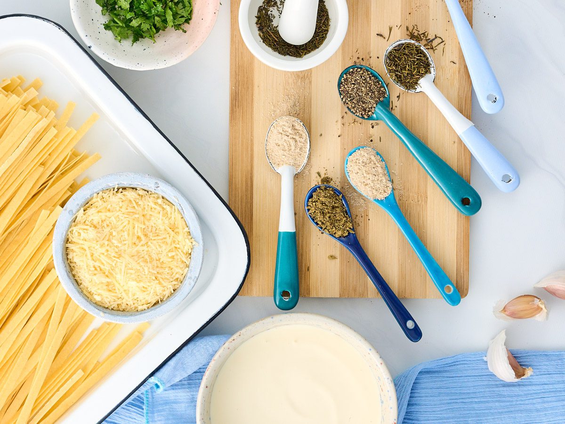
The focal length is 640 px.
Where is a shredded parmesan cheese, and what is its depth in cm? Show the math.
Pixel: (128, 248)
Opposite edges: (70, 270), (187, 227)
Size in the image = sqrt((187 - 70)**2 + (270 - 227)**2) = 125 px
Actual size ~ 7.2 cm
Depth = focal length * actual size / size in the image = 640 * 7.2 / 125 = 36.9 cm
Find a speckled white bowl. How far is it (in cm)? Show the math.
Pixel: (71, 216)
Opposite edges: (80, 188), (175, 307)
Size in the image = sqrt((175 - 80)**2 + (307 - 188)**2) = 152 px
Actual size ~ 8.8 cm
Depth = focal length * actual size / size in the image = 640 * 8.8 / 152 = 37.1 cm
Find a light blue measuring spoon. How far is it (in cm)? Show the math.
Pixel: (413, 240)
Opposite edges: (352, 150), (457, 304)
Size in the image = sqrt((457 - 352)**2 + (304 - 150)**2) = 186 px
Actual size ~ 12.2 cm
Depth = focal length * actual size / size in the image = 640 * 12.2 / 186 = 42.0 cm
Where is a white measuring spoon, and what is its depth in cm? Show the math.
Pixel: (287, 235)
Opposite edges: (285, 310), (295, 118)
Size in the image = sqrt((295 - 285)**2 + (310 - 118)**2) = 192 px
Actual size ~ 12.3 cm
Depth = focal length * actual size / size in the image = 640 * 12.3 / 192 = 41.0 cm
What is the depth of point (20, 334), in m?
0.391
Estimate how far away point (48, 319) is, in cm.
39.6
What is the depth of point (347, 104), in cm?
42.4
